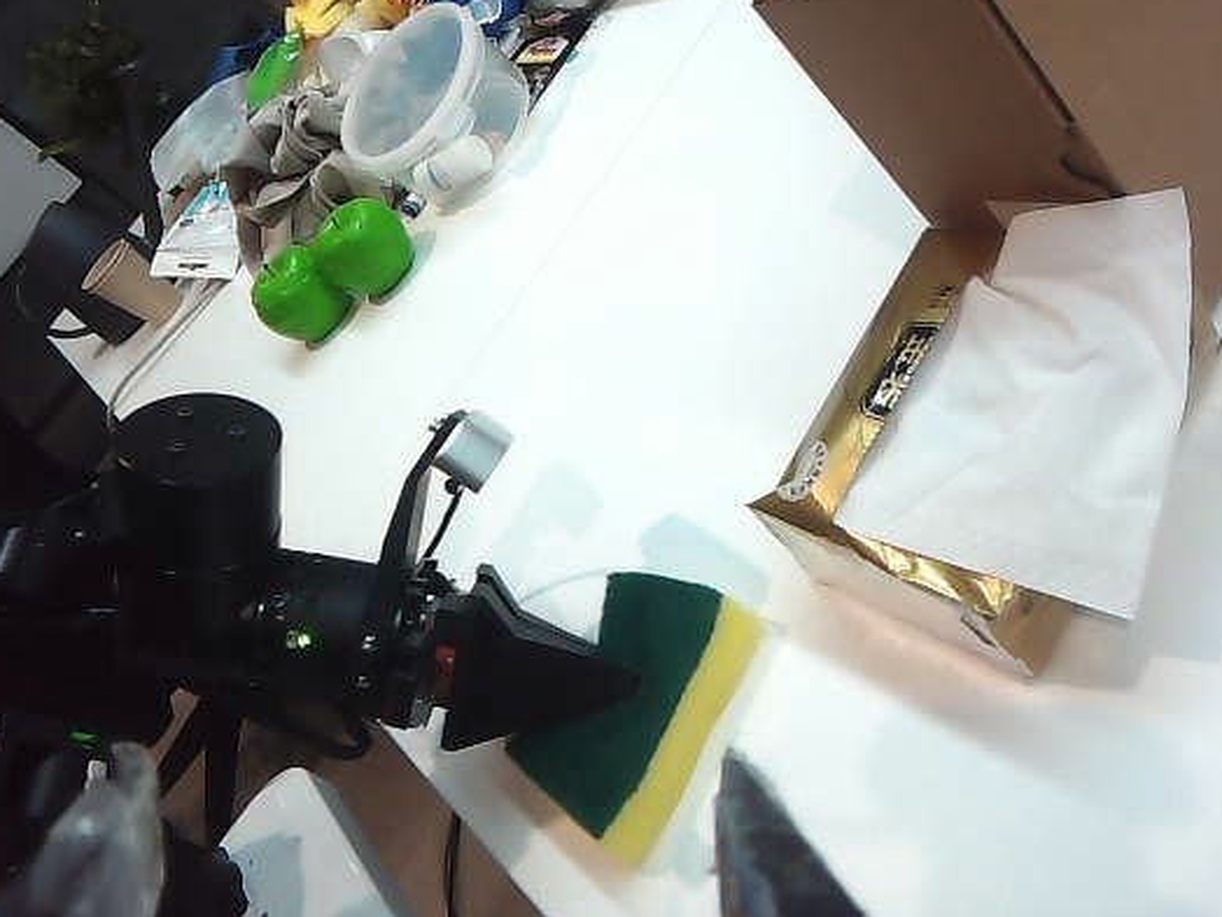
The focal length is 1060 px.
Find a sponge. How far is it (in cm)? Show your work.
Pixel: (661, 712)
Edges: (569, 814), (710, 586)
Span in pixels = √((710 - 569)² + (814 - 586)²) = 268 px
Physical span ≈ 10.5 cm
Distance from the camera = focal length × physical span / span in pixels = 1060 × 10.5 / 268 = 41.5 cm
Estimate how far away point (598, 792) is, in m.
0.42
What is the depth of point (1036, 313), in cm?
34.2
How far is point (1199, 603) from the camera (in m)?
0.32
